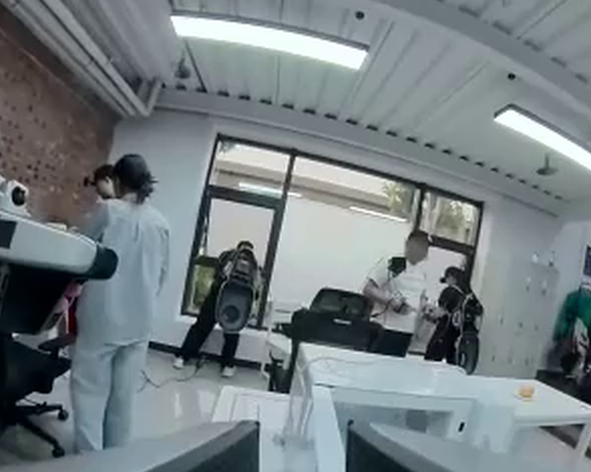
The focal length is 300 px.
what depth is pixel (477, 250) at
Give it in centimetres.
385.9 centimetres.

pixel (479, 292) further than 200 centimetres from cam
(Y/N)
Y.

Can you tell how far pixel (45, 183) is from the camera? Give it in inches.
91.7 inches.

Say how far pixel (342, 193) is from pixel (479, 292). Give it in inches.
86.8 inches.

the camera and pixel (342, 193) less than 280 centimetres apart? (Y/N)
N.

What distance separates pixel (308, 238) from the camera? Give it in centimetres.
374.9 centimetres.

